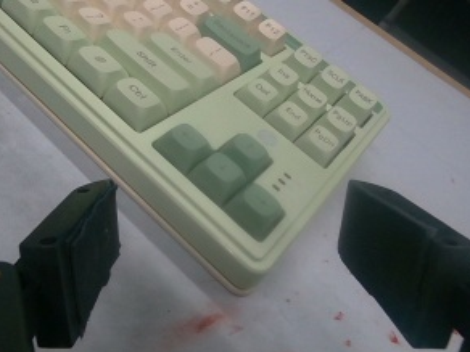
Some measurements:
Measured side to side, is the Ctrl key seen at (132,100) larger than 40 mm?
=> No
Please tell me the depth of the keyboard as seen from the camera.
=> Close to 161 mm.
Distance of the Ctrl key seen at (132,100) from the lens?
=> It's 142 mm away.
